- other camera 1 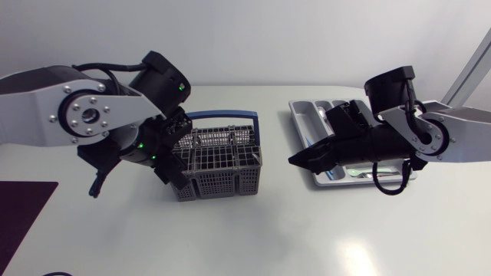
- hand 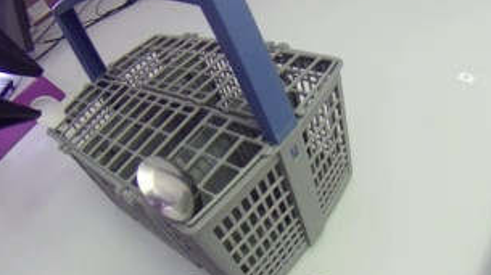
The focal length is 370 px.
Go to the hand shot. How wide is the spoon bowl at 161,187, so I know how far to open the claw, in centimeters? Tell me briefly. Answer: About 2.1 centimeters.
